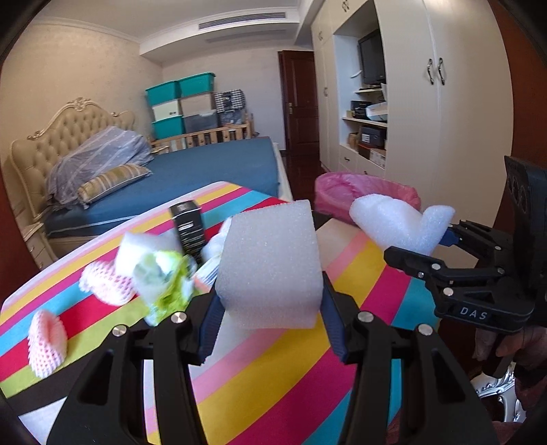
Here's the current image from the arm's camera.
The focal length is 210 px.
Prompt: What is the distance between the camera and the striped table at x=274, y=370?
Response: Roughly 0.162 meters

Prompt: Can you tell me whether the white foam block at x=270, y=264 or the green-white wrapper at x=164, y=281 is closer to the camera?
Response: The white foam block

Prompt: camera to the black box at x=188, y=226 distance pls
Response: Roughly 0.262 meters

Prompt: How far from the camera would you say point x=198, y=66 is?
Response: Roughly 3.126 meters

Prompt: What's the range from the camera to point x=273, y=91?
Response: Roughly 3.502 meters

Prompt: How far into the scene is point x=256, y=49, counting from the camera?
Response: Roughly 3.001 meters

